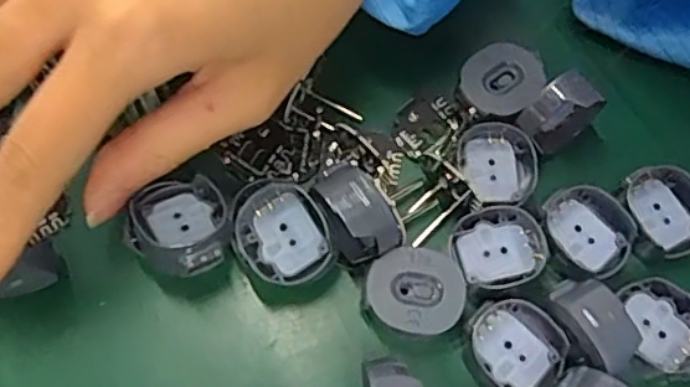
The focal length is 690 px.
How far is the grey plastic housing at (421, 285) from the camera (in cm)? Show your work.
Opposite edges: (364, 290), (466, 290)
Physical span ≈ 2.9 cm
Span in pixels = 466 - 364 = 102 px
Distance = focal length · physical span / span in pixels = 690 · 2.9 / 102 = 19.6 cm
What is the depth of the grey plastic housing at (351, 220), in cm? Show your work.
Opposite edges: (336, 165), (378, 257)
Physical span ≈ 3.0 cm
Span in pixels = √((378 - 336)² + (257 - 165)²) = 101 px
Distance = focal length · physical span / span in pixels = 690 · 3.0 / 101 = 20.5 cm
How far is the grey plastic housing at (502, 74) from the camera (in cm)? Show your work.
Opposite edges: (459, 79), (546, 79)
Physical span ≈ 2.9 cm
Span in pixels = 546 - 459 = 87 px
Distance = focal length · physical span / span in pixels = 690 · 2.9 / 87 = 23.0 cm
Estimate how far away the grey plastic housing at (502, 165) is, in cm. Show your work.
Opposite edges: (497, 121), (497, 204)
Physical span ≈ 2.6 cm
Span in pixels = 204 - 121 = 83 px
Distance = focal length · physical span / span in pixels = 690 · 2.6 / 83 = 21.6 cm
